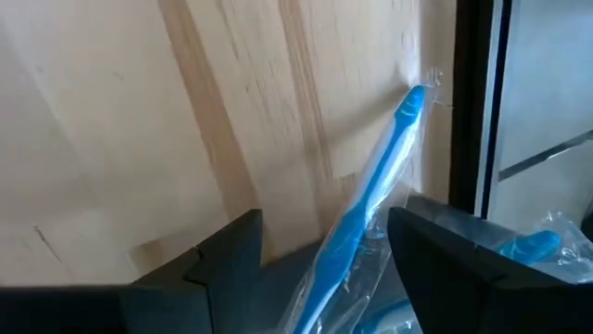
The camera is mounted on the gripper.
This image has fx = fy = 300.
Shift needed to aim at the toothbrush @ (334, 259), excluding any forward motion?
0.2 cm right / 2.1 cm down

